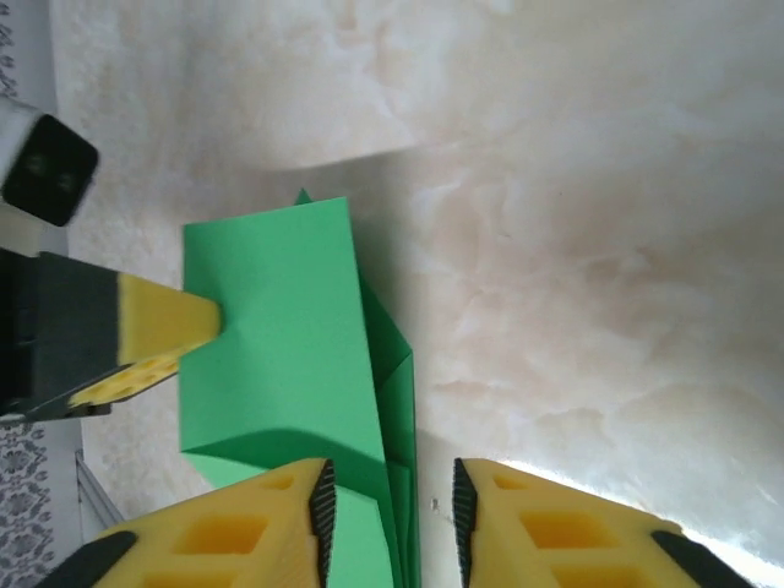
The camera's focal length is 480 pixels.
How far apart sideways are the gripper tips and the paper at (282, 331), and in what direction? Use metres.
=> left 0.042
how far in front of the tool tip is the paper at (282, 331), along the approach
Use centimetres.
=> 9.2
